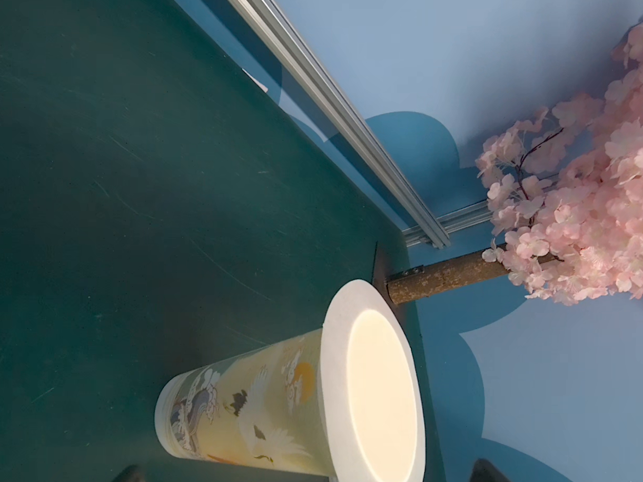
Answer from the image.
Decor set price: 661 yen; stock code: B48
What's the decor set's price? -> 661 yen
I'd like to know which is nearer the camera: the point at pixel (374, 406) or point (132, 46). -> point at pixel (374, 406)
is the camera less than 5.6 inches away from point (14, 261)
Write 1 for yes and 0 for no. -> 0
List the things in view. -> Patterned cup-like container, pink blossom tree, dark green surface, metal rails, blue wall
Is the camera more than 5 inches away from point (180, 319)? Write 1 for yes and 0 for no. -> 1
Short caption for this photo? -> Patterned cup-like container near pink blossoms
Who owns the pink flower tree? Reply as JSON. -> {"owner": null, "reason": "can't tell from the photo"}
